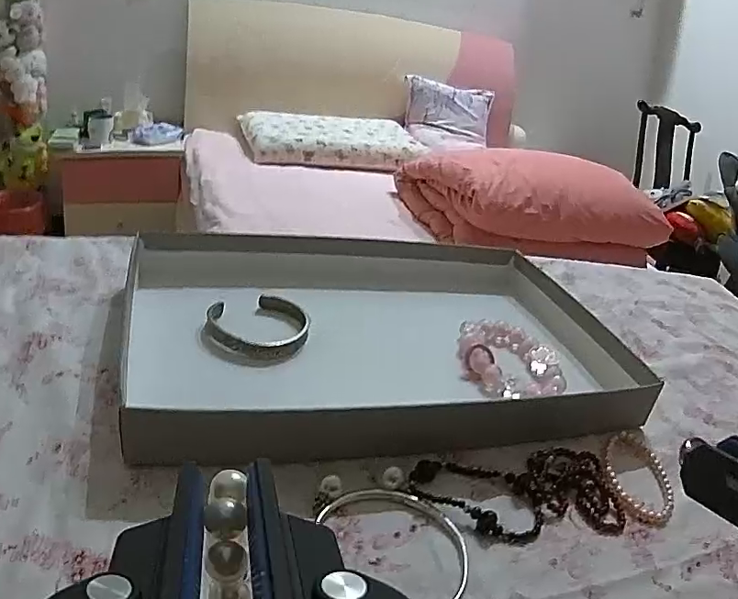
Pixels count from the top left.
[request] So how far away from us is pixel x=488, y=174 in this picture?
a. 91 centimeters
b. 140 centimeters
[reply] b
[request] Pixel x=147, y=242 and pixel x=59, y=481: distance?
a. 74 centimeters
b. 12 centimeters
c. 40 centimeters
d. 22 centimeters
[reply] d
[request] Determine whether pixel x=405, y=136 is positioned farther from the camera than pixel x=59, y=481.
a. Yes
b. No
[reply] a
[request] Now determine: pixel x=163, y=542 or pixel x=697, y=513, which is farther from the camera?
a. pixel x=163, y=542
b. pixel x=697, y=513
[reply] b
